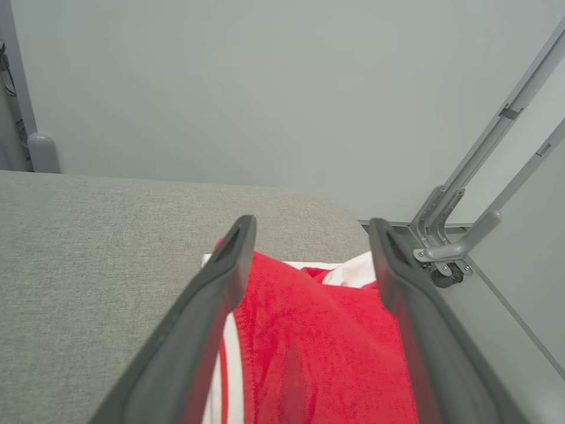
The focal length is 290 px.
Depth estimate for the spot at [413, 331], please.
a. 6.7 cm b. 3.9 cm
a
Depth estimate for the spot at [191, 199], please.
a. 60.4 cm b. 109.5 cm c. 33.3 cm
c
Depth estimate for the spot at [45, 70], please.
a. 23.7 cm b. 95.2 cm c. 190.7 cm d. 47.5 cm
d
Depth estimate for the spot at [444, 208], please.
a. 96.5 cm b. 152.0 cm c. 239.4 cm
a
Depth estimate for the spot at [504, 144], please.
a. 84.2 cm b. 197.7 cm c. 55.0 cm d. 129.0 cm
a
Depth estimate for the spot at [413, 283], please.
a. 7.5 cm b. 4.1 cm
a
